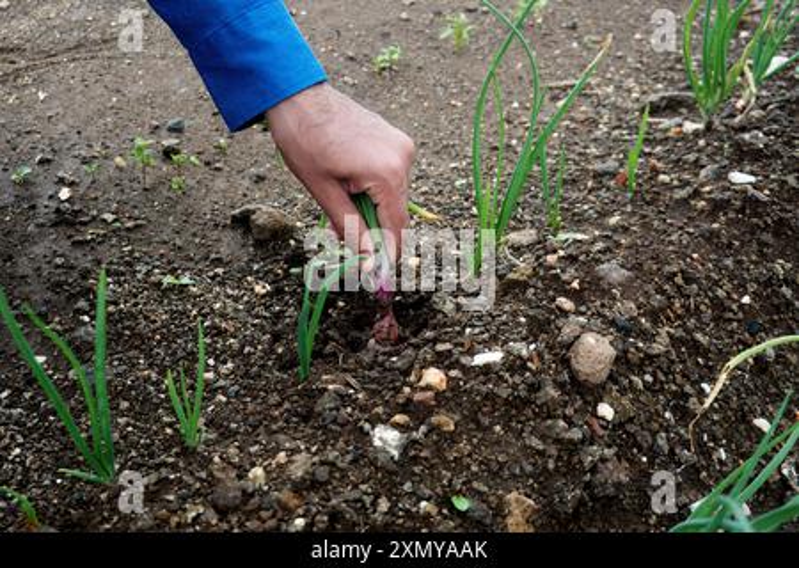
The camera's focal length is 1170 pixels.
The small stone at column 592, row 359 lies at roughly 82.2cm from the camera.
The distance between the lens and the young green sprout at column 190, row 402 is 83.9cm.
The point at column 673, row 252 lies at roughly 92.7cm from the camera.
